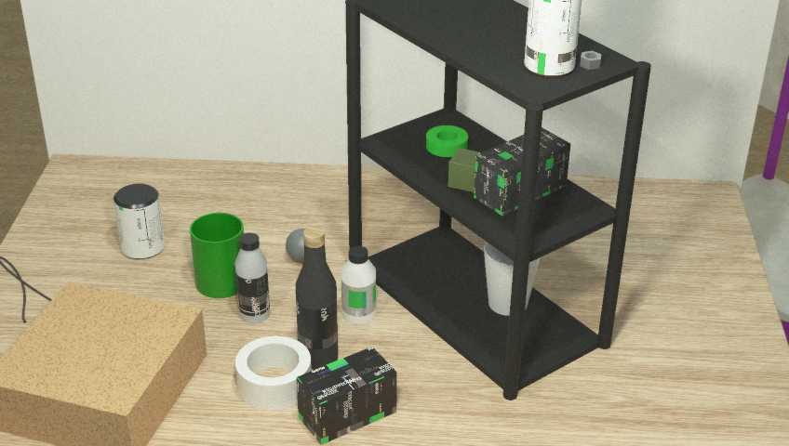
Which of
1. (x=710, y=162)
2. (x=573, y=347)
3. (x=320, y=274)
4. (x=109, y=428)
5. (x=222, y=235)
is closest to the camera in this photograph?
(x=109, y=428)

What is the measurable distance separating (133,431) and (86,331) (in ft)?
0.63

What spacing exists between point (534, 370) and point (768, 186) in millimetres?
1413

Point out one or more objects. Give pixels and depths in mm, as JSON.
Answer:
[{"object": "bottle", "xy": [358, 287], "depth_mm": 1844}, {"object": "box", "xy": [506, 171], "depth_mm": 1659}]

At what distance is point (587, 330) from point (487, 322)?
6.14 inches

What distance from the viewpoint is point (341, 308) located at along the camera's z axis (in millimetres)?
1916

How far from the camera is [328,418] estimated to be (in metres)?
1.65

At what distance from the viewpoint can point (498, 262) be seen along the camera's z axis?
1.82m

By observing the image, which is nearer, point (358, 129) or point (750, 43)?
point (358, 129)

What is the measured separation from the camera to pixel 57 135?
228.1cm

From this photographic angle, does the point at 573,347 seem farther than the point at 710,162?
No

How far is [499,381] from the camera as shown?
1763 mm

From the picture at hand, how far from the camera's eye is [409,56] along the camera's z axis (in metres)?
2.14

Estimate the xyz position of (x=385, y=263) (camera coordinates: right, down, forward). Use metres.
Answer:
(-0.015, 0.068, 2.000)

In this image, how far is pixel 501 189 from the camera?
1677mm

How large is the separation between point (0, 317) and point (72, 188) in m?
0.38

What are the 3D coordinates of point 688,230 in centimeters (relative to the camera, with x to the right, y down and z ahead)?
(51.6, 1.4, 210.6)

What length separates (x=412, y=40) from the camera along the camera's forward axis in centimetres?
164.6
